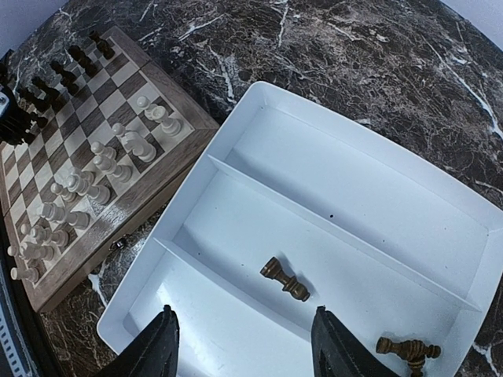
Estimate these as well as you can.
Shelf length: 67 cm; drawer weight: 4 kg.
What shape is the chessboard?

The chessboard is square.

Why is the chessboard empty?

It isn't; there are chess pieces on it.

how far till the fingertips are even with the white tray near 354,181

0.137 meters

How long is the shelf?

The shelf is 67 cm long.

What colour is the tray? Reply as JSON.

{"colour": "white"}

